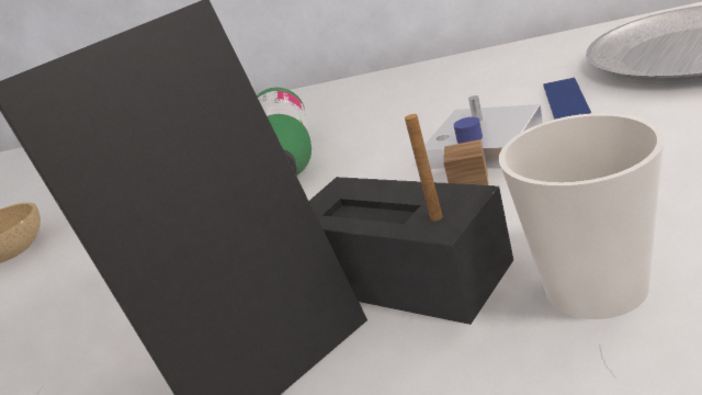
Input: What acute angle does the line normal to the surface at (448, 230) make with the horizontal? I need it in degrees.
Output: 90
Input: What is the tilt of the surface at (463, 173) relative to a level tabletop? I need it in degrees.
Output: 90
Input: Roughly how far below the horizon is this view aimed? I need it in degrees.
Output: 26
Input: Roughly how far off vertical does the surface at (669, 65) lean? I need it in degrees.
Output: 90
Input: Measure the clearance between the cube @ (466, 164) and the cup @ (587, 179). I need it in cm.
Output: 11.8
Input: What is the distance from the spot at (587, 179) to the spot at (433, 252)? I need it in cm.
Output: 10.2
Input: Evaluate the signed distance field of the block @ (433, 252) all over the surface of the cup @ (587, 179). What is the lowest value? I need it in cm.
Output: 2.1
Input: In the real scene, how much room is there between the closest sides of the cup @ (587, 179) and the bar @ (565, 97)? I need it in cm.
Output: 19.5
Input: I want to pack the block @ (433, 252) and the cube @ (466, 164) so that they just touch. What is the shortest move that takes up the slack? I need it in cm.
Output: 7.3
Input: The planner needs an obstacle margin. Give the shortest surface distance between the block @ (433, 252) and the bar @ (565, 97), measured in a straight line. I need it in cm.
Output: 19.0
